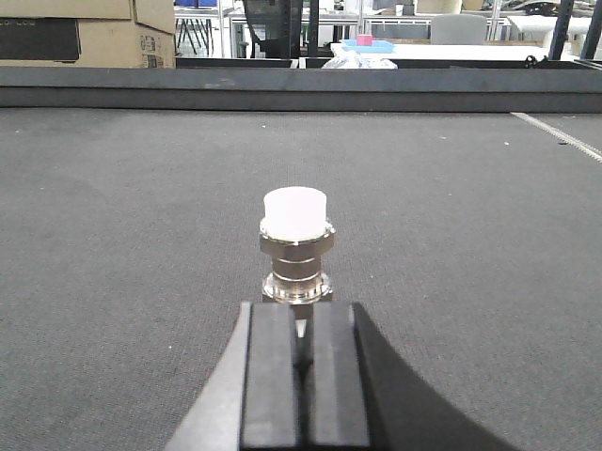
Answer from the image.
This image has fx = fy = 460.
What is the distance between the camera and the point at column 118, row 103? Tell me briefly.
About 94.1 centimeters.
How far do you reckon the silver valve near column 296, row 255 is from the point at column 71, row 272? Tell me briefly.
Around 24.5 centimeters.
In terms of depth, which comes first from the camera: the point at column 376, row 297 or the silver valve near column 296, row 255? Tell me briefly.
The silver valve near column 296, row 255 is the nearer one.
Given the point at column 162, row 56 and the point at column 340, row 415, return the one closer to the camera. Tell me briefly.
It's the point at column 340, row 415.
how far is the point at column 472, row 309 from the point at column 376, row 297 in real life
Tell me briefly.
Approximately 6.9 centimeters.
farther from camera: the point at column 188, row 246 than the point at column 472, row 309? Answer yes or no.
yes
How far into the scene is the point at column 71, row 272, counting from the camera? Tell me briefly.
38.7 centimeters, roughly.
